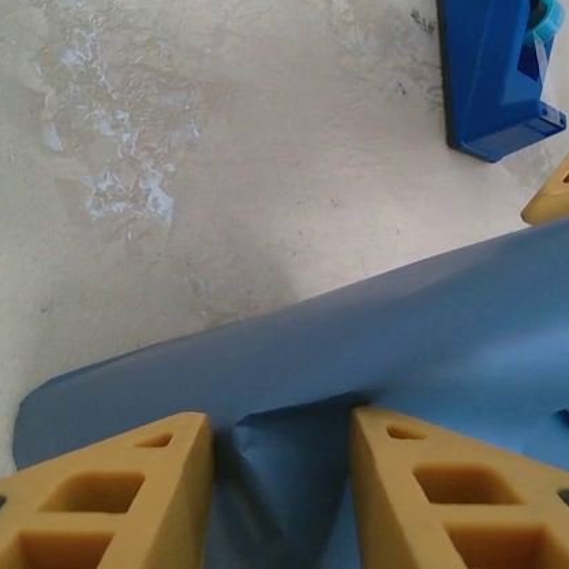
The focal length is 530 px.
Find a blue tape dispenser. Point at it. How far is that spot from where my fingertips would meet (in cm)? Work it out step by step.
Where the fingertips would meet: pixel (276, 432), depth ≈ 9.4 cm
Blue tape dispenser: pixel (500, 44), depth ≈ 38.3 cm
Ahead = object depth - fingertip depth = 38.3 - 9.4 = 28.9 cm
Right of the fingertips ≈ 16.5 cm
Down from the fingertips ≈ -17.5 cm
Distance = √(ahead² + right² + down²) = √(28.9² + 16.5² + (-17.5)²) = 37.6 cm
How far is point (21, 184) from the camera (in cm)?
21.3
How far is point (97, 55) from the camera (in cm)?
24.2
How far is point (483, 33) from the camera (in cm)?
39.4
